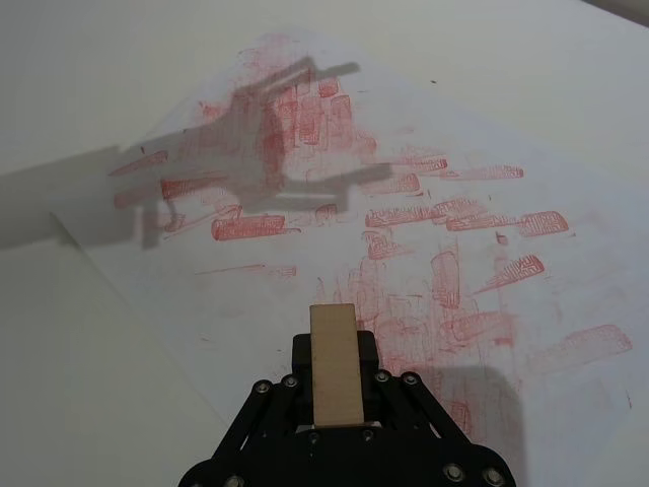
Work out whether the spot at 246,176 or the spot at 378,333 is the more distant one.
Answer:
The spot at 246,176
the spot at 385,454 or the spot at 141,92 nearer to camera
Answer:
The spot at 385,454
Find which of the spot at 634,184 and the spot at 93,137 lies farther from the camera.
Answer:
The spot at 93,137
Depth of the spot at 469,258 from the viewer (cm)? No need to be exact.
Answer:
19cm
what's the real distance the spot at 634,184 to the spot at 141,92
Use cm. No need to be exact.
Answer:
30cm
